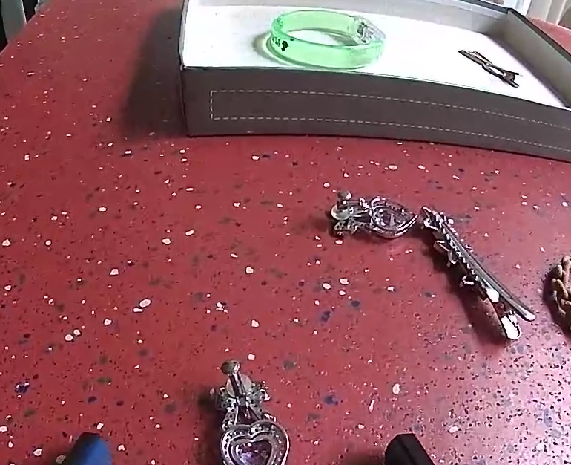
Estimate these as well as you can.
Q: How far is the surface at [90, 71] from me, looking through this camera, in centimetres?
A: 26.9
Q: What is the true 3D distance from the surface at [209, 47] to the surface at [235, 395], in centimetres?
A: 24.1
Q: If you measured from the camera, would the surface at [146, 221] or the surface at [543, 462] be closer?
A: surface at [543, 462]
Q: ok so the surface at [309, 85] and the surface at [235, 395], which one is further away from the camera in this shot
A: surface at [309, 85]
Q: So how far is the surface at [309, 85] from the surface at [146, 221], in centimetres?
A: 9.3
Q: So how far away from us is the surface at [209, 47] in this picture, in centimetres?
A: 28.7
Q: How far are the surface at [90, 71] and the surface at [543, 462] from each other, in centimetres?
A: 31.4
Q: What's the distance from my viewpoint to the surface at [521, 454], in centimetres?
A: 11.9
